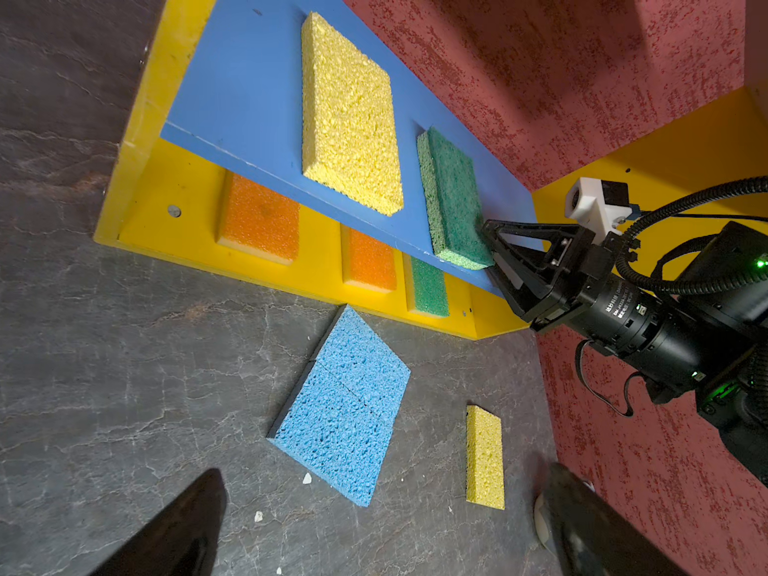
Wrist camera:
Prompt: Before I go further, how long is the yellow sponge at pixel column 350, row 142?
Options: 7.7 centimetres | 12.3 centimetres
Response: 12.3 centimetres

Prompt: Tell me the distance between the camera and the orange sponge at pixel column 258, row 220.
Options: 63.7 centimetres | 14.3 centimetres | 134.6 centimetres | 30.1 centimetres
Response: 30.1 centimetres

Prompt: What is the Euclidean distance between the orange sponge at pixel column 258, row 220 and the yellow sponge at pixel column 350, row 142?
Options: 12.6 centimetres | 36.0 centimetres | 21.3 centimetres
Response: 12.6 centimetres

